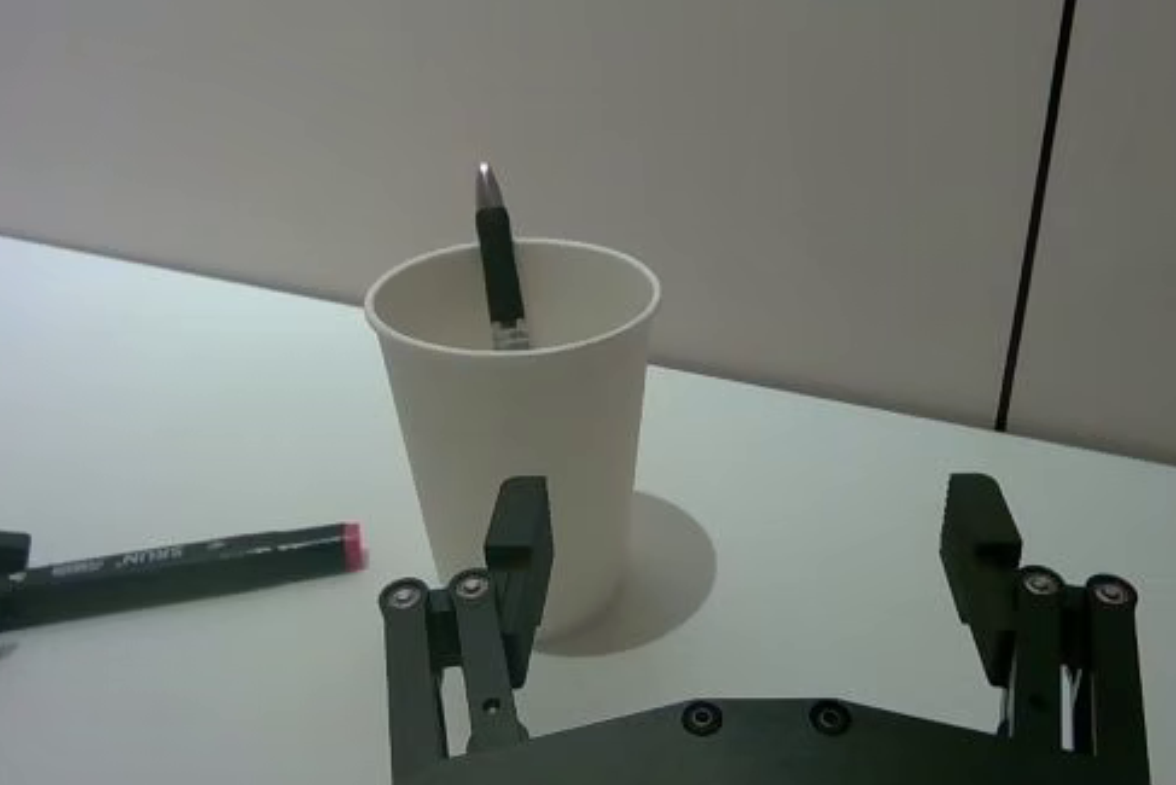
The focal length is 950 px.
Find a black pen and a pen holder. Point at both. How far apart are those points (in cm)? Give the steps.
Black pen: at (493, 223), depth ~ 31.9 cm
Pen holder: at (486, 416), depth ~ 26.2 cm
Difference in the image plane ~ 5.9 cm
Depth difference = 31.9 - 26.2 = 5.7 cm
Straight-line distance = sqrt(difference in the image plane**2 + depth difference**2) = sqrt(5.9**2 + 5.7**2) = 8.2 cm
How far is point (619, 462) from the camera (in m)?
0.295
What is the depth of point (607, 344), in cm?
26.3
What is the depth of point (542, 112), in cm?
46.4
